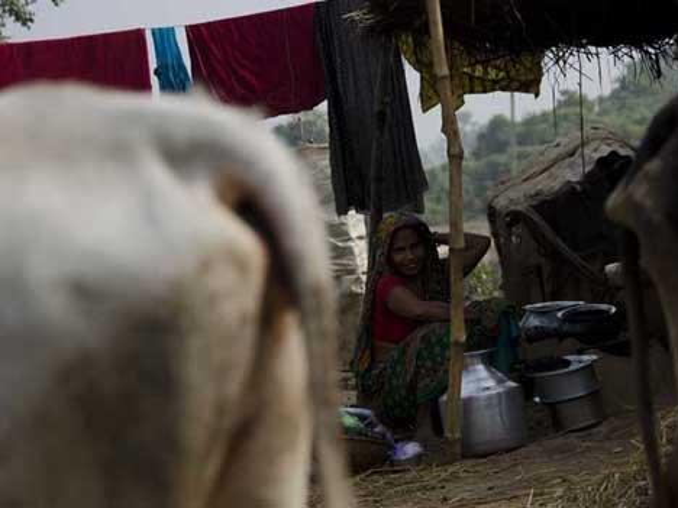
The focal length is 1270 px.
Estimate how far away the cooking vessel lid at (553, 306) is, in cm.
707.0
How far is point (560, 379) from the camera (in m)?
6.410
